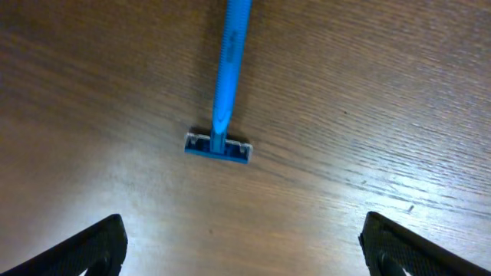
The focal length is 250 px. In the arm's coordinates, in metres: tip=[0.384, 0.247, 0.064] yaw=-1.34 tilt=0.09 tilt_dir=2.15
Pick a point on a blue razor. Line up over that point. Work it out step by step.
Blue razor: pixel (213, 146)
Going straight down, the gripper lands at: (254, 138)
Offset right in the image ≈ -0.024 m
Offset up in the image ≈ 0.000 m
Image right, in the arm's axes = (cos(yaw), sin(yaw)) = (cos(-1.34), sin(-1.34)) = (0.229, -0.973)
Image up, in the arm's axes = (-sin(yaw), cos(yaw)) = (0.973, 0.229)
Move = offset right × image right + offset up × image up = -0.024 × (0.229, -0.973) + 0.000 × (0.973, 0.229) = (-0.005, 0.023) m
Goal = tip + move = (0.384, 0.247) + (-0.005, 0.023) = (0.379, 0.270) m
Length of the move = √((-0.005)² + 0.023²) = 0.024 m
Lined up to begin with (within 0.02 m)? 0.024 ≥ 0.02, so no
